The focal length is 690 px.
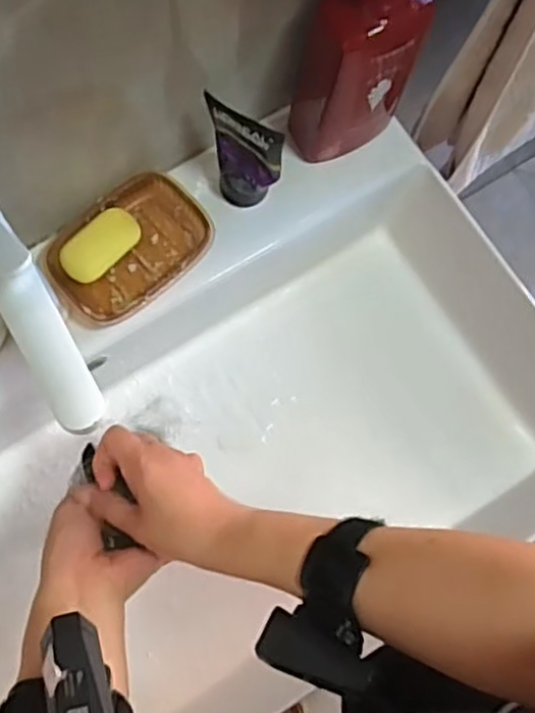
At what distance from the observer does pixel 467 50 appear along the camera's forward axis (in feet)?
2.041

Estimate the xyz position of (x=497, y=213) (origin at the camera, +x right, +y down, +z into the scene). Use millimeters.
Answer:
(551, -341, 1697)

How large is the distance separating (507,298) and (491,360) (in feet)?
0.255

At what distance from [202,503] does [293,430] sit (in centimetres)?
27.9

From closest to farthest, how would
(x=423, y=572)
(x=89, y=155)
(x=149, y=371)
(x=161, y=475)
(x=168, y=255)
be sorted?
1. (x=423, y=572)
2. (x=161, y=475)
3. (x=89, y=155)
4. (x=168, y=255)
5. (x=149, y=371)

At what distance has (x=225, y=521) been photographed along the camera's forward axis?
45.5 cm

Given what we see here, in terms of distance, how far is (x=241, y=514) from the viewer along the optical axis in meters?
0.461

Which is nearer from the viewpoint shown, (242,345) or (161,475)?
(161,475)

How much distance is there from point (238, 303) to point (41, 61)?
1.114ft

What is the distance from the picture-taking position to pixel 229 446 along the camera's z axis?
72.4 cm

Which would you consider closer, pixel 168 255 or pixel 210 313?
pixel 168 255

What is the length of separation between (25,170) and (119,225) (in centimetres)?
11.1

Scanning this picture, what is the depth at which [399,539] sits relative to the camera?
397mm

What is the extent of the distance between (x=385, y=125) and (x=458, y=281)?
173mm

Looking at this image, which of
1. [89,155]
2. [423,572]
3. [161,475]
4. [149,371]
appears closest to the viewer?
[423,572]

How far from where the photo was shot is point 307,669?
0.407m

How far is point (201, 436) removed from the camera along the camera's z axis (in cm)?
72.3

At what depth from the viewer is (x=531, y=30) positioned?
557 millimetres

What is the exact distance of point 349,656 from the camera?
0.406m

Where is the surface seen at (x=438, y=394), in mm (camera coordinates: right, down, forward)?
(183, 41, 748)

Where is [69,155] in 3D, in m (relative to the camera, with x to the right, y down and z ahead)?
(-0.161, -0.163, 0.557)

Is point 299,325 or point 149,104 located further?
point 299,325

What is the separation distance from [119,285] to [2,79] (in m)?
0.225
